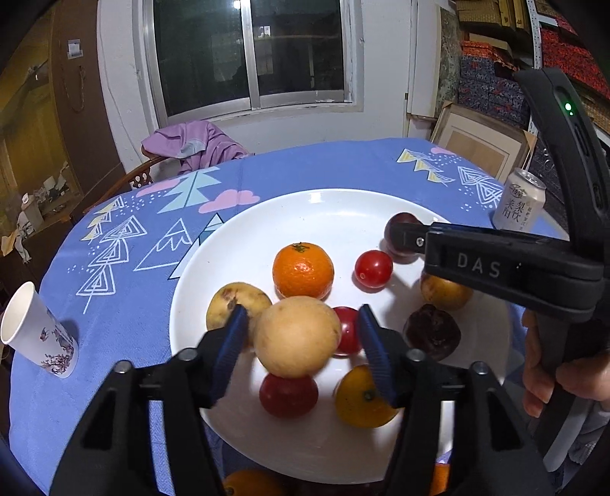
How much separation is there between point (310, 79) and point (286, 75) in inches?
5.69

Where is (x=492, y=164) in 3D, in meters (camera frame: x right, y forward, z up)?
(0.938, 0.805, 0.427)

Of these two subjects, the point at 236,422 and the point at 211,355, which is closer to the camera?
the point at 211,355

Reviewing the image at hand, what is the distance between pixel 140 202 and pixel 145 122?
949 mm

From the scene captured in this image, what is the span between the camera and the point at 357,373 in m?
0.103

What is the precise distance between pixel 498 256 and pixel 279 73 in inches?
54.38

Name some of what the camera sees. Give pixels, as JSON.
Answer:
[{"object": "orange", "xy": [249, 483]}]

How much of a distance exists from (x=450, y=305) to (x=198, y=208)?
321 millimetres

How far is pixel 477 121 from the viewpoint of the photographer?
838mm

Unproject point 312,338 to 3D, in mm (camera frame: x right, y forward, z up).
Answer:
(5, 100, -39)

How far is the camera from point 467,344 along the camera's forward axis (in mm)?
134

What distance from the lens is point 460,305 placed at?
0.453 feet

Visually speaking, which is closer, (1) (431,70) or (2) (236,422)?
(2) (236,422)

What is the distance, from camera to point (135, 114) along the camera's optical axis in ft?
2.734

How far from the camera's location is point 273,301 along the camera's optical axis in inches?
7.18

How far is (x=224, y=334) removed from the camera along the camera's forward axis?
0.296ft

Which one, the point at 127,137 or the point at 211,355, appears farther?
the point at 127,137

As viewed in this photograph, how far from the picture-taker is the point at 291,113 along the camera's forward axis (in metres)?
1.087
